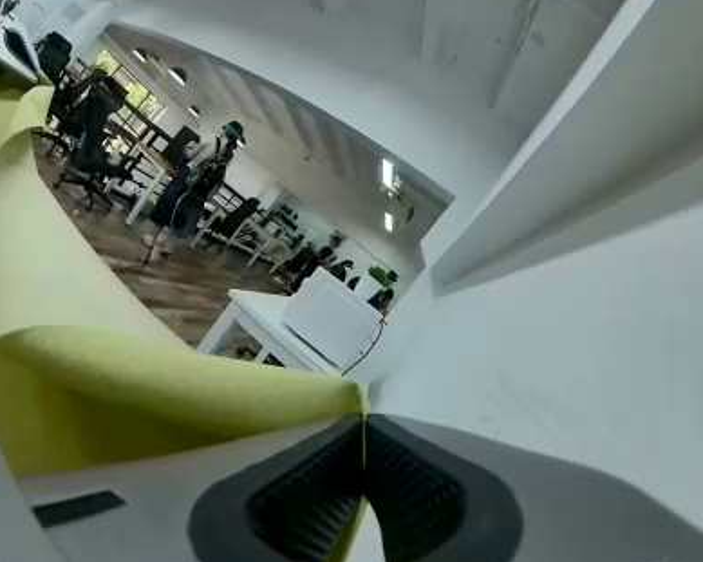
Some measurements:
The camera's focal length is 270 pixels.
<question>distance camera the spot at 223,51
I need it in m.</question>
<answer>2.56 m</answer>
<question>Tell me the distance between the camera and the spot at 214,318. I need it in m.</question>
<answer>2.31 m</answer>
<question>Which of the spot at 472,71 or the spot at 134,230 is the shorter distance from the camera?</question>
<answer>The spot at 472,71</answer>
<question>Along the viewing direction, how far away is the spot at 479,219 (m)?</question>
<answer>0.84 m</answer>
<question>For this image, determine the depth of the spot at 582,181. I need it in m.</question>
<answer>0.41 m</answer>
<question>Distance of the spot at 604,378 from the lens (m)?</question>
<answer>0.18 m</answer>
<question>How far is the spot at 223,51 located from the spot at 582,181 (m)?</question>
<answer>3.88 m</answer>
